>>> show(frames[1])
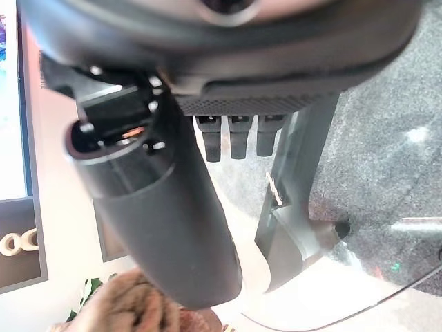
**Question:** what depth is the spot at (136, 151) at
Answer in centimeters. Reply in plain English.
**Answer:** The spot at (136, 151) has a depth from the camera of 5.2 cm.

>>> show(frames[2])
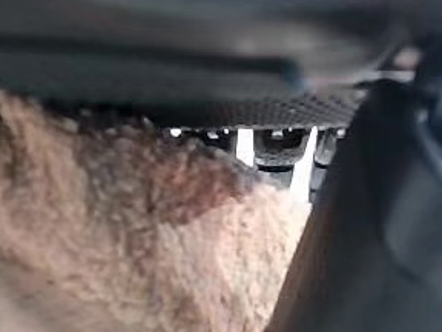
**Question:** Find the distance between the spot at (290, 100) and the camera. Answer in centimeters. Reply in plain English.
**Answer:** From where the picture was taken, the spot at (290, 100) is about 8.5 cm away.

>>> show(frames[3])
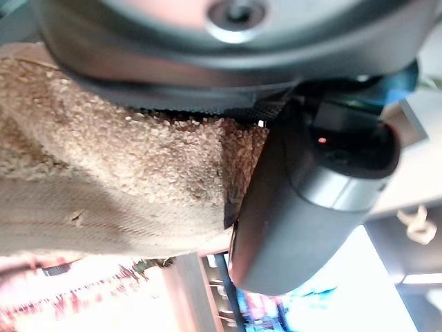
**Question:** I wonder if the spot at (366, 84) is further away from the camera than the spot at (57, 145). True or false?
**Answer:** False

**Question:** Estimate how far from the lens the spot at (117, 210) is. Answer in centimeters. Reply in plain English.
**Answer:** In this image, the depth of the spot at (117, 210) is roughly 10.6 cm.

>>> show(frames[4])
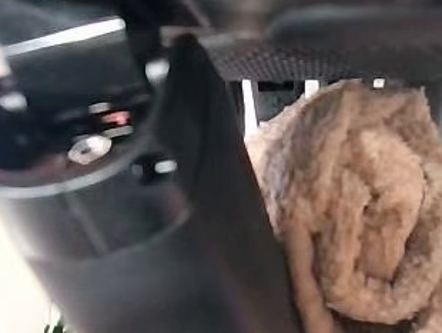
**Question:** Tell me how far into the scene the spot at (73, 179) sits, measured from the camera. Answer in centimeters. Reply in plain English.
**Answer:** The distance between the camera and the spot at (73, 179) comes out to 5.5 cm.

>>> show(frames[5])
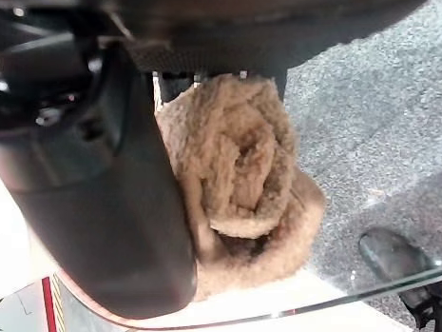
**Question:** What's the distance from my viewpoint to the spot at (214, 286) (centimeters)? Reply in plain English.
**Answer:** The spot at (214, 286) appears at a camera distance of 8.6 cm.

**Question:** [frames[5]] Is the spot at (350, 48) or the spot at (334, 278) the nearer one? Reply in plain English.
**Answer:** Of the spot at (334, 278) and the spot at (350, 48), the one nearer the lens is the spot at (350, 48).

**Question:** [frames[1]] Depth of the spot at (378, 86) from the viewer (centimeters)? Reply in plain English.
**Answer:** The spot at (378, 86) lies at roughly 51.9 cm from the camera.

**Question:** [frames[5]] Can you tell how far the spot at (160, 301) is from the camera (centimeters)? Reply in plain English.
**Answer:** The range from the camera to the spot at (160, 301) is 8.2 cm.

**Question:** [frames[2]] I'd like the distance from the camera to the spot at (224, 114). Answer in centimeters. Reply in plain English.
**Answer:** The z-distance from the camera to the spot at (224, 114) is 8.5 cm.

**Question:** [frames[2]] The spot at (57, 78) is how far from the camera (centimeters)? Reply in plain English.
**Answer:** The camera sees the spot at (57, 78) at a depth of 6.9 cm.

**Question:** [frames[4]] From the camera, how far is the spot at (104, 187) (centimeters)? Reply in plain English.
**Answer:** The camera sees the spot at (104, 187) at a depth of 5.5 cm.

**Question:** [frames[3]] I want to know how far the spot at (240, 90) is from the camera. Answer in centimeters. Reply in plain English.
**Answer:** The camera sees the spot at (240, 90) at a depth of 5.9 cm.

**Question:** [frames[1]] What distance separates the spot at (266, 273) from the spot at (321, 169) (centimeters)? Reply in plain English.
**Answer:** The real-world distance between the spot at (266, 273) and the spot at (321, 169) is approximately 42.7 cm.

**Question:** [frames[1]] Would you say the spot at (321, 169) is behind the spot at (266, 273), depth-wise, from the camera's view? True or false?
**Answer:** True

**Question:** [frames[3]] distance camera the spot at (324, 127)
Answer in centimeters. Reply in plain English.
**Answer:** The camera sees the spot at (324, 127) at a depth of 6.0 cm.

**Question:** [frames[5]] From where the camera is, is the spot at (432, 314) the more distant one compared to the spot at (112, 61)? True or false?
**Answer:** True

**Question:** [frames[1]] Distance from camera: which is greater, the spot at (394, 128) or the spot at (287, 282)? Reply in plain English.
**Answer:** Of the two, the spot at (394, 128) and the spot at (287, 282), the farther is the spot at (394, 128).

